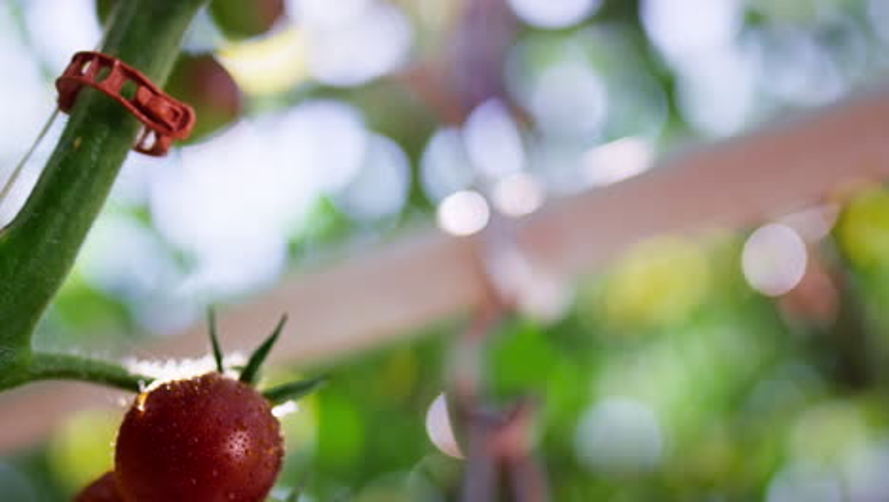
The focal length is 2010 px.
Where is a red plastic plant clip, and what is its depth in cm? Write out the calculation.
Location: (130, 96)
Edge pixels: (69, 65), (189, 134)
Apparent size = sqrt((189 - 69)^2 + (134 - 65)^2) = 138 px
Real size ≈ 2.5 cm
Depth = focal length * real size / apparent size = 2010 * 2.5 / 138 = 36.4 cm
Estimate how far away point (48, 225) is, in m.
0.361
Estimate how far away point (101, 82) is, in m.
0.362
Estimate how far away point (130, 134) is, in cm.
36.8
